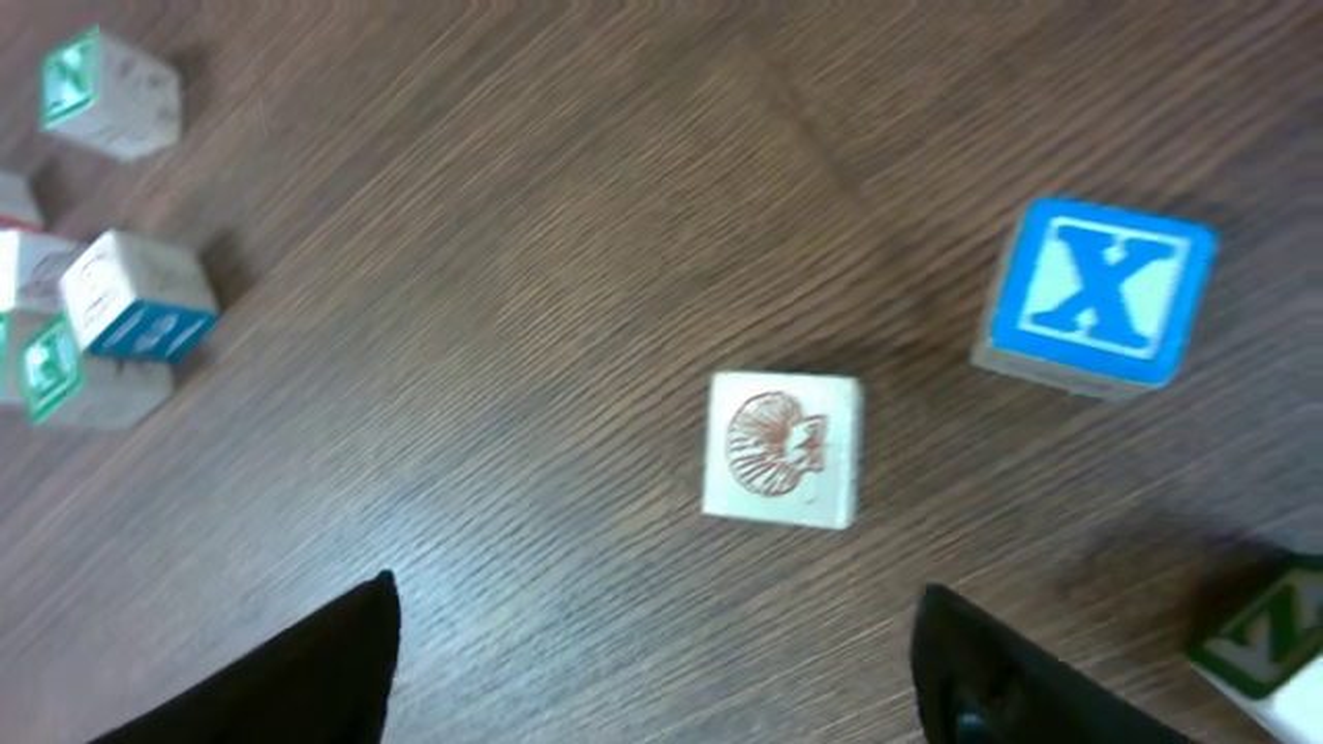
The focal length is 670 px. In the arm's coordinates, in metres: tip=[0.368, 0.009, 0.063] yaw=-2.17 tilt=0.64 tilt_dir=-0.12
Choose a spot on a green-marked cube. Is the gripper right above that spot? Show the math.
Green-marked cube: at (1266, 625)
Spot straight below the gripper: (753, 551)
Error right in the picture ≈ 0.095 m
Error up in the picture ≈ -0.006 m
Picture right, in the arm's axes = (cos(yaw), sin(yaw)) = (cos(-2.17), sin(-2.17)) = (-0.564, -0.826)
Picture up, in the arm's axes = (-sin(yaw), cos(yaw)) = (0.826, -0.564)
Move = error right × picture right + error up × picture up = 0.095 × (-0.564, -0.826) + (-0.006) × (0.826, -0.564) = (-0.059, -0.075) m
Goal = tip + move = (0.368, 0.009) + (-0.059, -0.075) = (0.309, -0.066) m
Distance to move = √((-0.059)² + (-0.075)²) = 0.095 m
Lined up (within 0.02 m)? 0.095 ≥ 0.02, so no
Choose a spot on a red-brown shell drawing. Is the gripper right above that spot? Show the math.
Red-brown shell drawing: at (782, 449)
Spot straight below the gripper: (753, 551)
Error right in the picture ≈ 0.011 m
Error up in the picture ≈ 0.025 m
Picture right, in the arm's axes = (cos(yaw), sin(yaw)) = (cos(-2.17), sin(-2.17)) = (-0.564, -0.826)
Picture up, in the arm's axes = (-sin(yaw), cos(yaw)) = (0.826, -0.564)
Move = error right × picture right + error up × picture up = 0.011 × (-0.564, -0.826) + 0.025 × (0.826, -0.564) = (0.014, -0.023) m
Goal = tip + move = (0.368, 0.009) + (0.014, -0.023) = (0.382, -0.014) m
Distance to move = √(0.014² + (-0.023)²) = 0.027 m
Lined up (within 0.02 m)? 0.027 ≥ 0.02, so no
